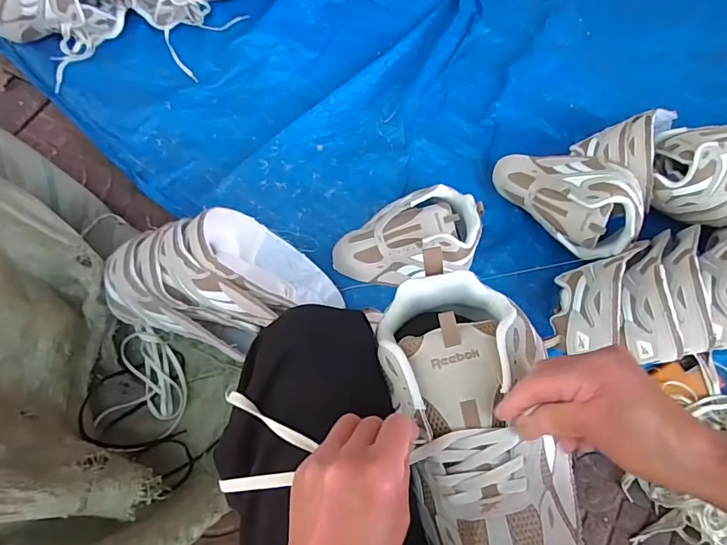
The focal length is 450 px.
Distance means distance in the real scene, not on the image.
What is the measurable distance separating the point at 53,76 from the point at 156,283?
565mm

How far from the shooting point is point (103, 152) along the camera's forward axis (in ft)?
2.772

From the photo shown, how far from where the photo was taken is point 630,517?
2.057ft

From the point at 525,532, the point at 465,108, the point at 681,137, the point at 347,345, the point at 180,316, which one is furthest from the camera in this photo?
the point at 465,108

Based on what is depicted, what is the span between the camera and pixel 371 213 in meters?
0.804

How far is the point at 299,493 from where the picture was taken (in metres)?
0.259

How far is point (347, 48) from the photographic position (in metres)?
0.936

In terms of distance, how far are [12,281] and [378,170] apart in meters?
0.557

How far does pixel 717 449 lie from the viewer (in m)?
0.217

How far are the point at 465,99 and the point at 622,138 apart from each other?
1.043ft

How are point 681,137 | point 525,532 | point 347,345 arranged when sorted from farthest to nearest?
point 681,137 > point 347,345 > point 525,532

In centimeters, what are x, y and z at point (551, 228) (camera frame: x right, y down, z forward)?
(30.9, -7.3, 71.6)

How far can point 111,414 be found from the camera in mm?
680

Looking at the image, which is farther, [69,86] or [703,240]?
[69,86]

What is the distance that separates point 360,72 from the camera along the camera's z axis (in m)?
0.898

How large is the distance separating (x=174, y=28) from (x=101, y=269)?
22.04 inches

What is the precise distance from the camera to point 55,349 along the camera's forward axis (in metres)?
0.607

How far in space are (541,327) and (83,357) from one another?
66.7 centimetres

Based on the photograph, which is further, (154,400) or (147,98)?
(147,98)

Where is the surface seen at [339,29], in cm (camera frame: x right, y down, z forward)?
(-4.6, -50.8, 95.3)

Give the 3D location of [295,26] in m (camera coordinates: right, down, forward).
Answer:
(-0.136, -0.507, 0.947)

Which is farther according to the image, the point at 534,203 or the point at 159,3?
the point at 159,3

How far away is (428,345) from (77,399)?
533mm
